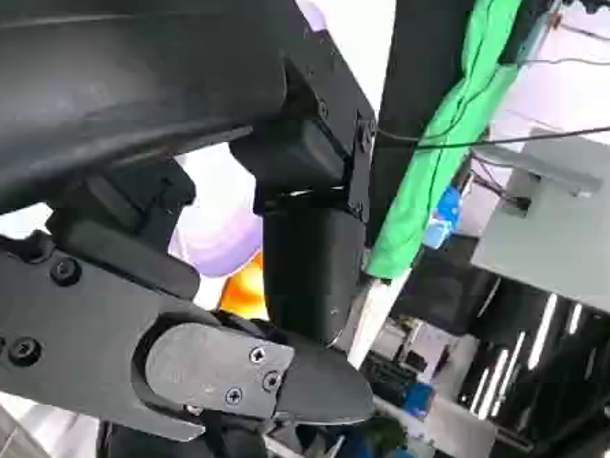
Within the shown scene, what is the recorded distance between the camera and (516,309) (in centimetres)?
193.5

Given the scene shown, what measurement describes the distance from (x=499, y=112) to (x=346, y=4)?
1.686 meters

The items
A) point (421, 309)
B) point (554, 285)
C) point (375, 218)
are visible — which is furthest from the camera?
point (421, 309)

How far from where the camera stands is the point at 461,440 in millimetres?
4840

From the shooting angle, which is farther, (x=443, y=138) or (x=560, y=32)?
(x=560, y=32)

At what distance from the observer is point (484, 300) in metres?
2.019

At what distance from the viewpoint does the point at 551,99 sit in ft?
6.183

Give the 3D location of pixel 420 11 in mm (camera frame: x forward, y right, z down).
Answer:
(599, 126, -238)

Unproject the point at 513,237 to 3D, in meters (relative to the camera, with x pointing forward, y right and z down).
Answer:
(1.273, 0.489, 0.020)

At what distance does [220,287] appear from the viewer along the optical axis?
46.9 cm

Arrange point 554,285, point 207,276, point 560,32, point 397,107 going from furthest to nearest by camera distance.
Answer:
point 560,32 > point 554,285 > point 397,107 > point 207,276

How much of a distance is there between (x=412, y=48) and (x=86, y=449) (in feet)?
1.778

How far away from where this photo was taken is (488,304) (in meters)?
2.016

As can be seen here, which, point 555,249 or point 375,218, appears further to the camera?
point 555,249

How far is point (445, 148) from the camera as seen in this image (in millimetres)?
794

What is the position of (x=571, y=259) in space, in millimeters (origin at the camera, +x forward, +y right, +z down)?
(1223, 601, 69)

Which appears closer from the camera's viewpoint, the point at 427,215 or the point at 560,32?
the point at 427,215

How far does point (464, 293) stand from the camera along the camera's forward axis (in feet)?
6.683

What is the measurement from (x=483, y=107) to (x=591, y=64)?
39.40 inches

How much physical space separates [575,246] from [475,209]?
1164 millimetres

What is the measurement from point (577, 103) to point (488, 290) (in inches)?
28.16

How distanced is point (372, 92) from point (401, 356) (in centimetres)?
468.2

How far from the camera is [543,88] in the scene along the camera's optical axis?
187.5 centimetres
